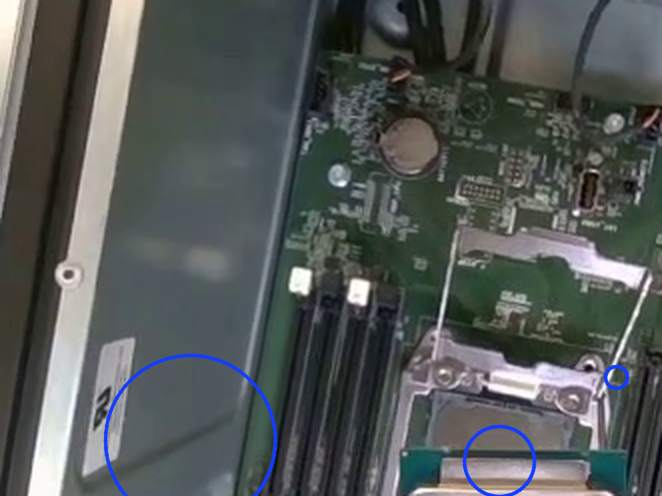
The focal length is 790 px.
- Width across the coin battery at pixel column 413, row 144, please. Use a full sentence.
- Measured across, the coin battery at pixel column 413, row 144 comes to 2.1 cm.
